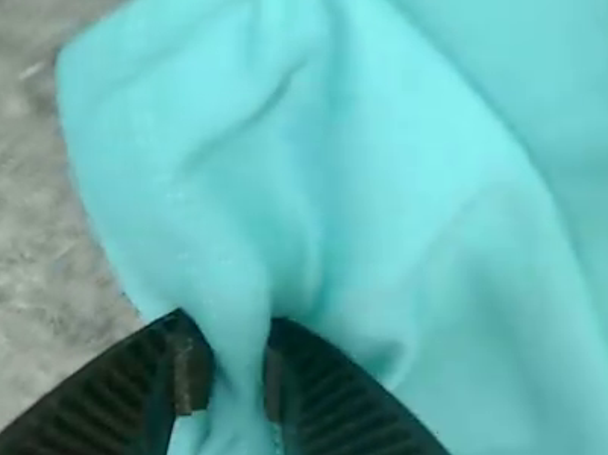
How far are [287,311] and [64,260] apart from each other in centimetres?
3.8

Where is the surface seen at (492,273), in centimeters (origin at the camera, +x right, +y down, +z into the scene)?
(2.8, 0.7, 10.3)

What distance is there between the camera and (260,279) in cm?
10.5

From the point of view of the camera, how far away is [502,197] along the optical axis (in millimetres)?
97

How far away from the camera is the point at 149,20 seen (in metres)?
0.087

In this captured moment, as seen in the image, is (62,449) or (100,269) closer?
(62,449)

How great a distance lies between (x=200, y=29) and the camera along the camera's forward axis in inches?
3.42

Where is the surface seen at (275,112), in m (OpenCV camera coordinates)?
(-0.004, -0.016, 0.093)

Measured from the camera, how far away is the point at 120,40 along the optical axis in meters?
0.088

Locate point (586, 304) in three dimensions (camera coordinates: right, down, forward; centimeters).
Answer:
(4.2, 1.1, 10.6)

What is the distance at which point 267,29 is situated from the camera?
86 mm

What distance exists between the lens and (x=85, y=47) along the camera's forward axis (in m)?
0.090

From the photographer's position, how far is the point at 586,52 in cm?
8.8

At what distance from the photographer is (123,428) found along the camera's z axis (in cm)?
9.3

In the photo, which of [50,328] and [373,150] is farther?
[50,328]

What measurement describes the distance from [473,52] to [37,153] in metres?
0.064

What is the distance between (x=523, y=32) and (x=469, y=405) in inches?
2.40

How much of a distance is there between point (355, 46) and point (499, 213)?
3.1 centimetres

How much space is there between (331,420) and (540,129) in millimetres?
49

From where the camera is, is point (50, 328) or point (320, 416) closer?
point (320, 416)
